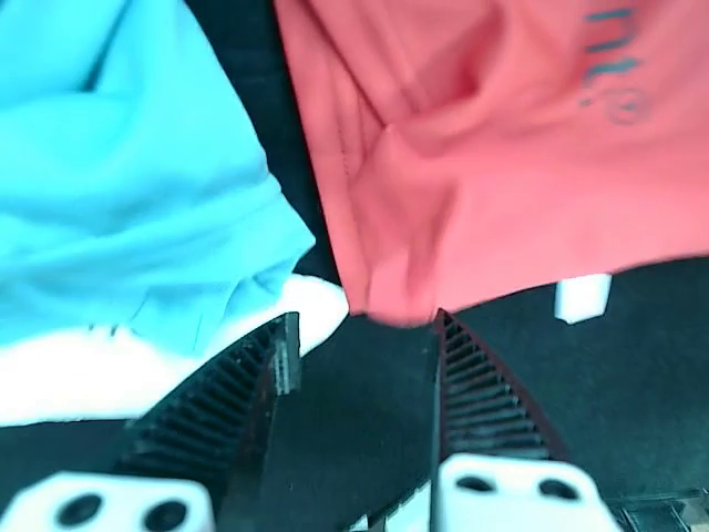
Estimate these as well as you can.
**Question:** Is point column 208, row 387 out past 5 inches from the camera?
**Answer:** no

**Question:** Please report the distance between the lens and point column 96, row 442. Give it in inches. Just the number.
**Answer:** 9.2

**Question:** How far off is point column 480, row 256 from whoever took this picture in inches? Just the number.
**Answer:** 8.4

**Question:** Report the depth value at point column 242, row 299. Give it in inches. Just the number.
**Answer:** 7.9

